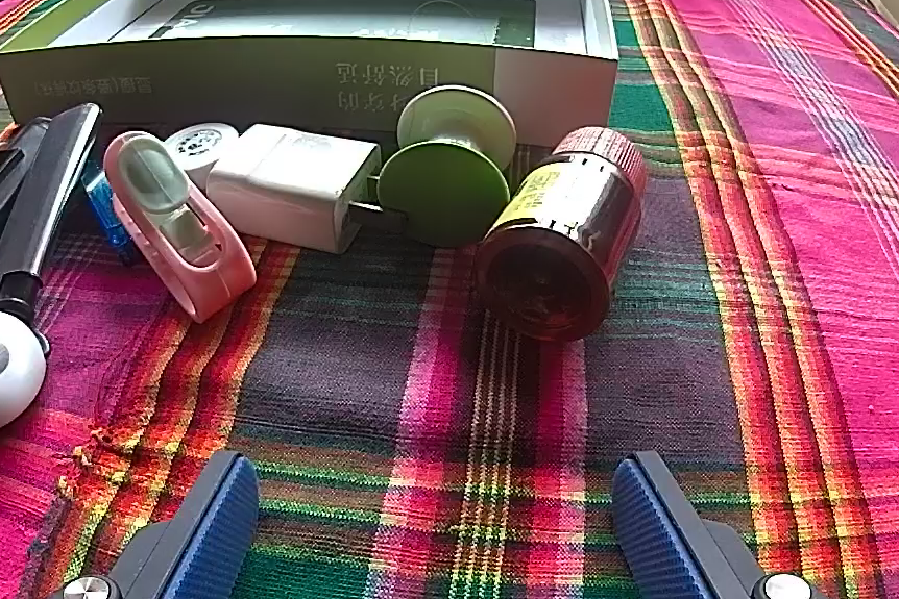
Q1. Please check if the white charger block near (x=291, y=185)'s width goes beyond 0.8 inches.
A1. yes

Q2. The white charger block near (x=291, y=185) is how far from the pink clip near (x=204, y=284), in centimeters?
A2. It comes to 3.5 centimeters.

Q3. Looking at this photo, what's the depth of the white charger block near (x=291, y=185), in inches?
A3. 6.3 inches from the camera.

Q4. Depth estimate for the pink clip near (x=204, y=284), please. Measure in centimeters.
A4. The camera is 14.4 centimeters from the pink clip near (x=204, y=284).

